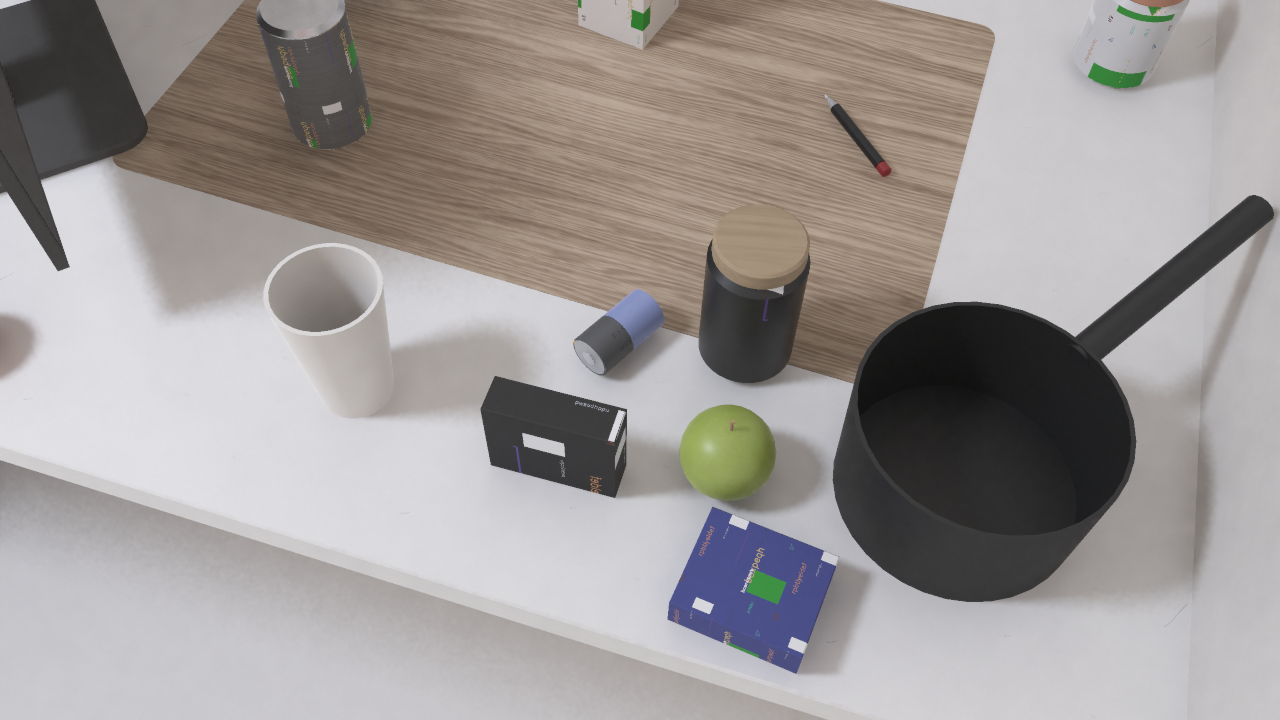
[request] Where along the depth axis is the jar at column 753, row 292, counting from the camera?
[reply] 728 millimetres
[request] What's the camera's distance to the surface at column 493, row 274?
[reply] 868 millimetres
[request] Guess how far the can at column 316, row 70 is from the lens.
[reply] 867 millimetres
